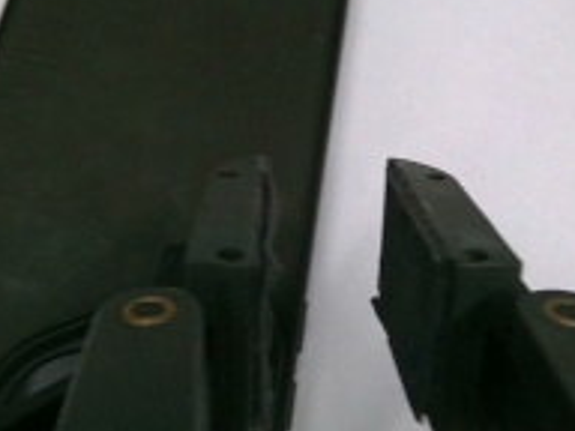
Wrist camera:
<question>Does the spot at x=351, y=139 lie beyond 7 cm of the camera?</question>
<answer>Yes</answer>
<question>What depth would a depth sensor at the camera report for the spot at x=414, y=121?</question>
<answer>15.8 cm</answer>
<question>What's the difference between how far the spot at x=432, y=106 is and how far the spot at x=145, y=228 is from the camera?</question>
<answer>2.8 cm</answer>
<question>Is the spot at x=172, y=145 less than 7.6 cm from the camera?</question>
<answer>No</answer>
